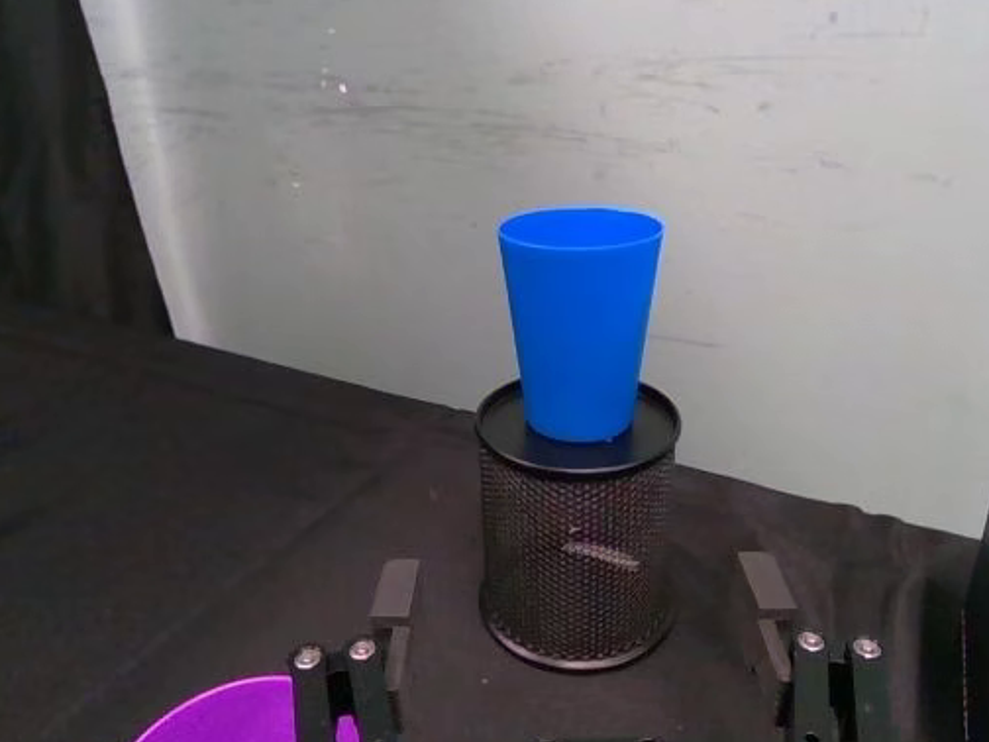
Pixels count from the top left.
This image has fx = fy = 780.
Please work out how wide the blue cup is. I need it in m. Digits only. 0.050
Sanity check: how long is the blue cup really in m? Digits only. 0.096
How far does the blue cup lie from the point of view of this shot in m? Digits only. 0.265
